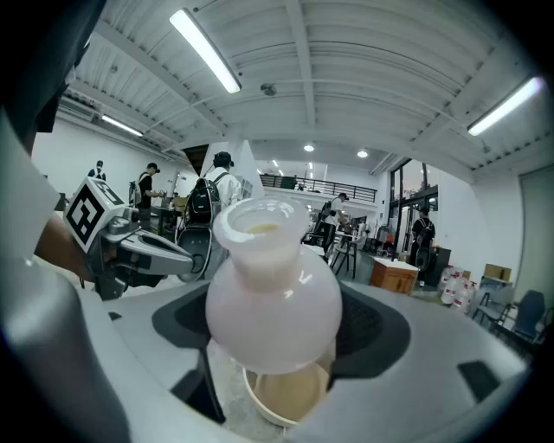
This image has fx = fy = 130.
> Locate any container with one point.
column 272, row 298
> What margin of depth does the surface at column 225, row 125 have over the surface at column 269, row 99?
approximately 2.3 feet
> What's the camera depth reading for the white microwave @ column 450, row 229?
I can't answer that: there isn't a white microwave in the photo.
